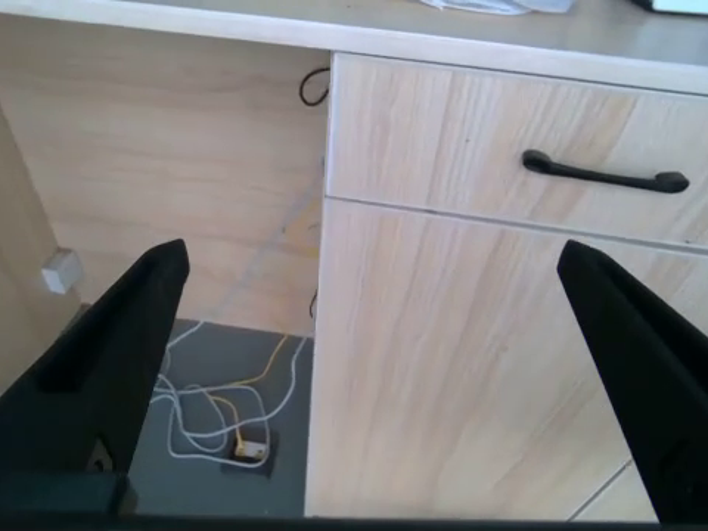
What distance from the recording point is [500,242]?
452mm

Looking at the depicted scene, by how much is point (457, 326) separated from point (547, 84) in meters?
0.264

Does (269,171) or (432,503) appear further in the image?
(269,171)

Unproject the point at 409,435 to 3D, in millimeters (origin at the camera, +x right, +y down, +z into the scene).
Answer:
(77, 240, 692)

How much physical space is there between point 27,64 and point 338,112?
0.832 metres

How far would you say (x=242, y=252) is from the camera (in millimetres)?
1142

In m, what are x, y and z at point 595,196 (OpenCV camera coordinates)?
(0.198, -0.057, 0.410)

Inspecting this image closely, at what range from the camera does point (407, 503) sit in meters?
0.839

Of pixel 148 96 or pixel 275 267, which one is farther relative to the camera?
pixel 275 267

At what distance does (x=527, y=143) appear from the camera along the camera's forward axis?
1.272 feet

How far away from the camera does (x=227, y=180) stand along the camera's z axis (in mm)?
1014

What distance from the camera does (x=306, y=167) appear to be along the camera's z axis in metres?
0.973

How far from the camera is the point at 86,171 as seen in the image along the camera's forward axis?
104.3 centimetres

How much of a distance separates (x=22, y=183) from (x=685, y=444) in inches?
49.35

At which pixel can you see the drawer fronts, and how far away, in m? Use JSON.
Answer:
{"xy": [534, 133], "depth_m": 0.382}

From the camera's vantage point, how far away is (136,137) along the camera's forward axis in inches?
38.42

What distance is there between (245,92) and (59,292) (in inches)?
28.14

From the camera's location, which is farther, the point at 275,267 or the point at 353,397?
the point at 275,267
